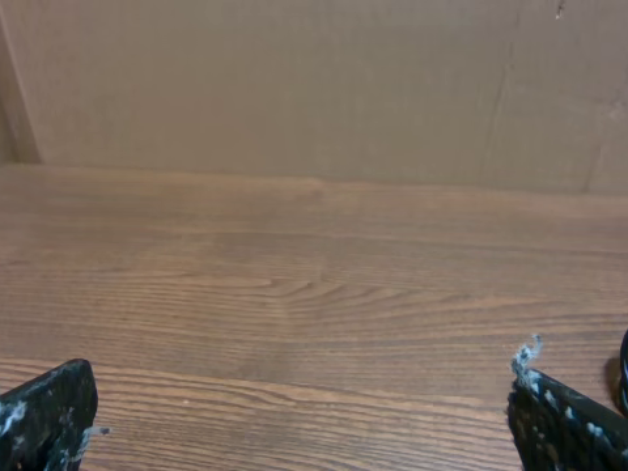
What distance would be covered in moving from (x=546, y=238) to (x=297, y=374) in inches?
12.90

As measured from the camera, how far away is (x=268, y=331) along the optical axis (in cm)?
34.5

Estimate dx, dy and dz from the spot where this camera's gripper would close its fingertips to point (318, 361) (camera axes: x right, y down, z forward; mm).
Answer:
(5, 61, 223)

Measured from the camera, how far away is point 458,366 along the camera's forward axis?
0.314 m

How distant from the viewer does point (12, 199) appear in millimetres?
552

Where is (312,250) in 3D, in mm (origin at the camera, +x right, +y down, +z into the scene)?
(-2, 16, 448)

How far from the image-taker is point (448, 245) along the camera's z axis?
18.03 inches

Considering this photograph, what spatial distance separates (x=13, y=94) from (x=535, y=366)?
74.8 cm

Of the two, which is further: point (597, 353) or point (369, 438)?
point (597, 353)

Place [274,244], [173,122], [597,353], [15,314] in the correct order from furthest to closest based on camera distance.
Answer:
[173,122]
[274,244]
[15,314]
[597,353]

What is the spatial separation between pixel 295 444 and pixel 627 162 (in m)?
0.579

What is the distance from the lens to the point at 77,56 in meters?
0.583

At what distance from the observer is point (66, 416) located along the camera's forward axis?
0.083m

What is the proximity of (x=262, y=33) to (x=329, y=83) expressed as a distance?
0.106m

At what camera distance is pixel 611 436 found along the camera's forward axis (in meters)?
0.066

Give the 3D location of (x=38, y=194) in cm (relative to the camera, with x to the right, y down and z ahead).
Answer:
(-37.4, -5.6, 56.9)

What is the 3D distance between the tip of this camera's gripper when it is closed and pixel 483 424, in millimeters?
228

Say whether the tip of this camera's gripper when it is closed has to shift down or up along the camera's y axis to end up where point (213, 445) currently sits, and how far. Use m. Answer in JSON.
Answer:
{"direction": "down", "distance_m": 0.096}

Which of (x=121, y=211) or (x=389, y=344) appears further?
(x=121, y=211)

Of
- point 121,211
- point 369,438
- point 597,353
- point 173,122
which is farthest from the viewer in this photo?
point 173,122

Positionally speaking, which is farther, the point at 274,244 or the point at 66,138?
the point at 66,138

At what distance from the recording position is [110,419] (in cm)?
27.4

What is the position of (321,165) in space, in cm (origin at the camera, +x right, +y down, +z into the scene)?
(1.0, -10.2, 62.0)

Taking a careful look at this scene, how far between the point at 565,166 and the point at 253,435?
1.784 ft

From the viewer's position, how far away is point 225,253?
1.460 feet

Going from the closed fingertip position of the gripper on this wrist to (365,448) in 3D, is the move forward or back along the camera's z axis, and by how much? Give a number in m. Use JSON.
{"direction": "forward", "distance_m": 0.164}

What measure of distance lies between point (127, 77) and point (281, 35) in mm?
228
